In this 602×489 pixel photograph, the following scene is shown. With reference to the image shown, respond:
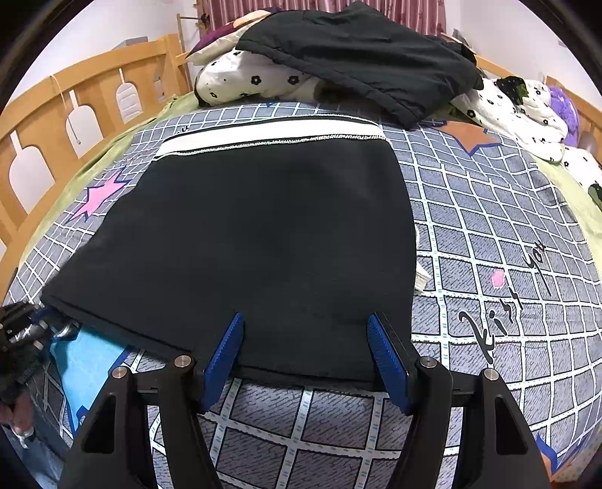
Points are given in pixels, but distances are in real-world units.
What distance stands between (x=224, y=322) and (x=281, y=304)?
3.4cm

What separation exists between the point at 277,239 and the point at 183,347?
0.09 m

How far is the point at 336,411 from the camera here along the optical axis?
0.356 ft

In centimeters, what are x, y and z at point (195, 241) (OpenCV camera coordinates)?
(-7.9, -1.1, 15.5)

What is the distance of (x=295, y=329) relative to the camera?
0.373 ft

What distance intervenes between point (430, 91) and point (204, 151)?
40.3cm

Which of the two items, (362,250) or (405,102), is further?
(405,102)

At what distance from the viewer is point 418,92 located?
305 mm

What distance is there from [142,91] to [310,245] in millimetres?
1054

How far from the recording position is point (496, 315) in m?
0.14

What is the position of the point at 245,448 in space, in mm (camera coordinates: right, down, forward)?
(-34, 108, 94)

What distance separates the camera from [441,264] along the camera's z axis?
6.69 inches

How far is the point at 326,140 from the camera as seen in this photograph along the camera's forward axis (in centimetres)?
18.9

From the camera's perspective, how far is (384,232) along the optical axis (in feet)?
0.45

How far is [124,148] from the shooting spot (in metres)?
0.45

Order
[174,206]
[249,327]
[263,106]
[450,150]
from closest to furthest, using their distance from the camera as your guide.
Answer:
1. [249,327]
2. [174,206]
3. [450,150]
4. [263,106]

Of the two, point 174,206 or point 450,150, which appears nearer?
point 174,206
